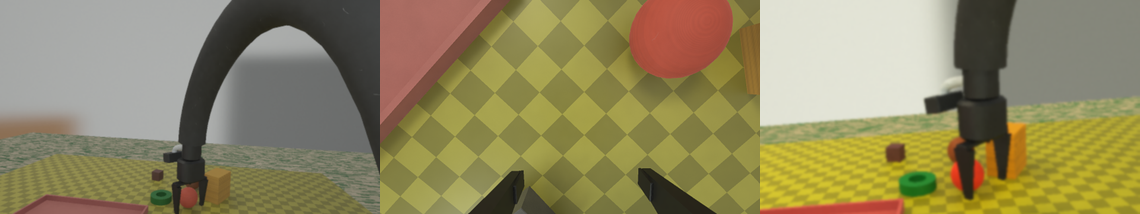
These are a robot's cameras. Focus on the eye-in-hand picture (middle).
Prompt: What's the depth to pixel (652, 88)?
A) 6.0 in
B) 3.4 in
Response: A

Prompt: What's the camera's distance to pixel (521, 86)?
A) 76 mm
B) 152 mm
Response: B

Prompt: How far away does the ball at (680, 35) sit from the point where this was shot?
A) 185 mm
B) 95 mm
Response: B

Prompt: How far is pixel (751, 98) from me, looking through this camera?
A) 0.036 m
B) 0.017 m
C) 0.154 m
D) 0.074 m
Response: C

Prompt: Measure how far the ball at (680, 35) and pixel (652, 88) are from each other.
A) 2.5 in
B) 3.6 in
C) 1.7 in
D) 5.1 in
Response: A

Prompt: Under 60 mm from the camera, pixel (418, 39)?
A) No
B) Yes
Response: A

